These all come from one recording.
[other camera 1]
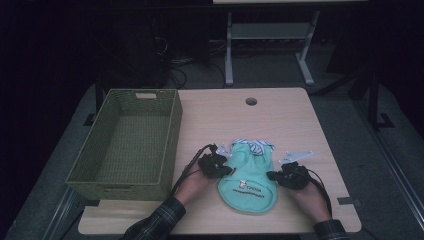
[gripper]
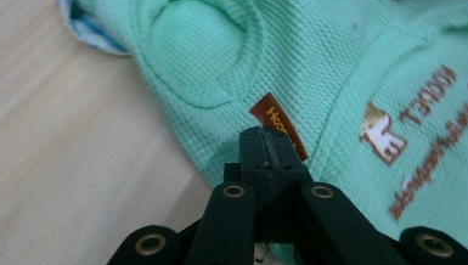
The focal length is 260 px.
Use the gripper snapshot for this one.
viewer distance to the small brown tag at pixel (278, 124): 9.6 centimeters.
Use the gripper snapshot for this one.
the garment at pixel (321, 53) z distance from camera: 10.1 centimeters.
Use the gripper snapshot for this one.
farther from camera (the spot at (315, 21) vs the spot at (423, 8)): The spot at (423, 8).
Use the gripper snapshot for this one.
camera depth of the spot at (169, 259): 5.3 centimeters.
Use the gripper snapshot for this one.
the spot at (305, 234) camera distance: 7.0 centimeters.
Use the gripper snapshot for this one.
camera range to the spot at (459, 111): 12.8 centimeters.
